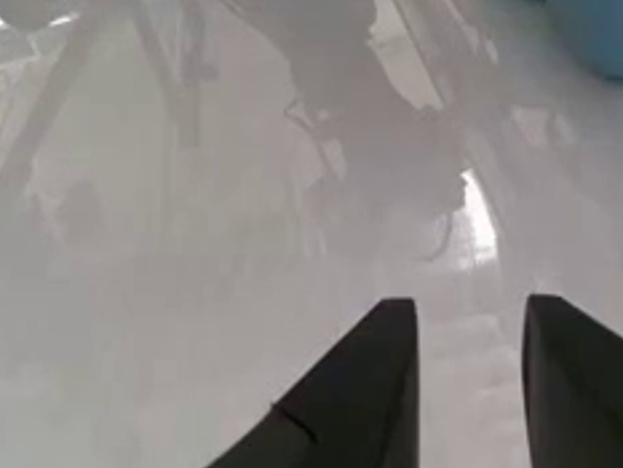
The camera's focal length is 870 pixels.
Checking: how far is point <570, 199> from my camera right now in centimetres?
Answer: 32.3
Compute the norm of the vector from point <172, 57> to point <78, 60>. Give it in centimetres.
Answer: 6.6
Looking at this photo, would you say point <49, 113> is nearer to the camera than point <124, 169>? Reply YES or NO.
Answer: NO.
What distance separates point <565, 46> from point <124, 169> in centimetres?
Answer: 22.1
